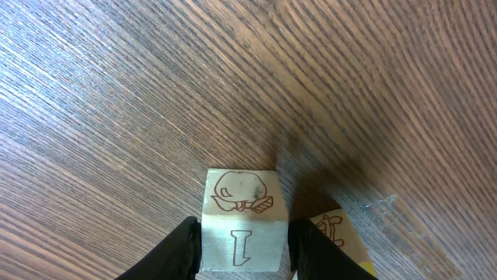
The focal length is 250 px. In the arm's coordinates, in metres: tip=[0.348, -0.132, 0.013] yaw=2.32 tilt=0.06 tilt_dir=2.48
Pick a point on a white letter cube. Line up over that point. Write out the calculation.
White letter cube: pixel (241, 209)
Where the gripper would land: (247, 230)
Gap right in the picture ≈ -0.002 m
Gap up in the picture ≈ 0.009 m
Picture right, in the arm's axes = (cos(yaw), sin(yaw)) = (cos(2.32), sin(2.32)) = (-0.681, 0.732)
Picture up, in the arm's axes = (-sin(yaw), cos(yaw)) = (-0.732, -0.681)
Move = gap right × picture right + gap up × picture up = -0.002 × (-0.681, 0.732) + 0.009 × (-0.732, -0.681) = (-0.005, -0.008) m
Target = tip + move = (0.348, -0.132) + (-0.005, -0.008) = (0.343, -0.140) m
Distance to move = √((-0.005)² + (-0.008)²) = 0.009 m
Lined up to begin with (within 0.02 m)? 0.009 < 0.02, so yes
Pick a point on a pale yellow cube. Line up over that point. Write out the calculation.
Pale yellow cube: pixel (341, 232)
Where the gripper would land: (247, 230)
Gap right in the picture ≈ 0.043 m
Gap up in the picture ≈ -0.014 m
Picture right, in the arm's axes = (cos(yaw), sin(yaw)) = (cos(2.32), sin(2.32)) = (-0.681, 0.732)
Picture up, in the arm's axes = (-sin(yaw), cos(yaw)) = (-0.732, -0.681)
Move = gap right × picture right + gap up × picture up = 0.043 × (-0.681, 0.732) + (-0.014) × (-0.732, -0.681) = (-0.019, 0.041) m
Target = tip + move = (0.348, -0.132) + (-0.019, 0.041) = (0.329, -0.091) m
Distance to move = √((-0.019)² + 0.041²) = 0.045 m
Lined up to begin with (within 0.02 m)? 0.045 ≥ 0.02, so no
